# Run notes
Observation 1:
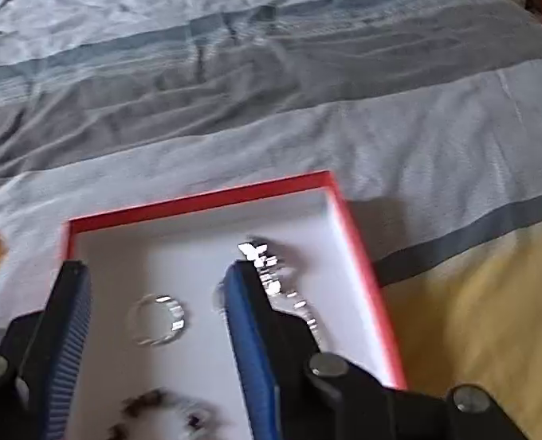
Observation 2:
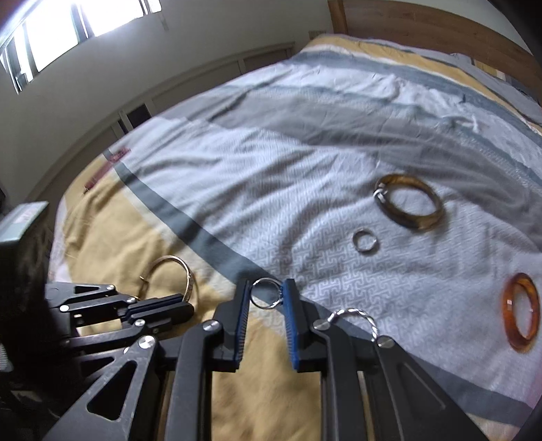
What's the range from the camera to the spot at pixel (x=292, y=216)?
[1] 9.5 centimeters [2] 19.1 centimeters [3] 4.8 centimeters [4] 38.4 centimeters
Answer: [2]
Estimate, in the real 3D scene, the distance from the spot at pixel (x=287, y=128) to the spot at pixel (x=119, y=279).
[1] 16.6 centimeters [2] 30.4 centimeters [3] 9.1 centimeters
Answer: [2]
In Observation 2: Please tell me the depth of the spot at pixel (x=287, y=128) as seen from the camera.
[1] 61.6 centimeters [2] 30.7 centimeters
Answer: [2]
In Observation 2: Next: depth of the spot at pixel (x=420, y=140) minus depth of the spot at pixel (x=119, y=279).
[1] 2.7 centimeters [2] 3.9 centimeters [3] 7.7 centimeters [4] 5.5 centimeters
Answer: [4]
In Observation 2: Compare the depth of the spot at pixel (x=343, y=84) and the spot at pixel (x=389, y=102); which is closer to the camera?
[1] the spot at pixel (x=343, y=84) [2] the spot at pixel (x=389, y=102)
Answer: [2]
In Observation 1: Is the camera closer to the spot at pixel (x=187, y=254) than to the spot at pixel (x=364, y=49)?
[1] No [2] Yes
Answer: [2]
